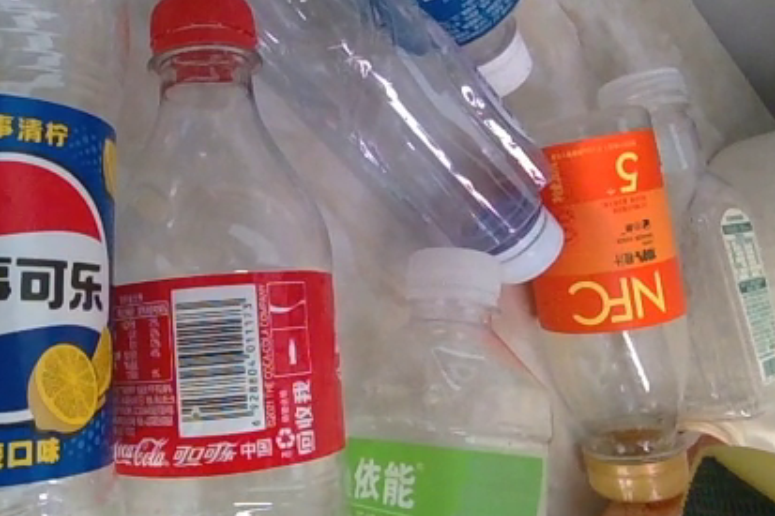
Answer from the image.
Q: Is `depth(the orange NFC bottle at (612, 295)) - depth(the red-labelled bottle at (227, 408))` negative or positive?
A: Positive.
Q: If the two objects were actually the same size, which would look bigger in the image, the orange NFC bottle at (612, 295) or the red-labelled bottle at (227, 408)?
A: The red-labelled bottle.
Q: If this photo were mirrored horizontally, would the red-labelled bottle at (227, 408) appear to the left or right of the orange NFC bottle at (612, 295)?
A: Right.
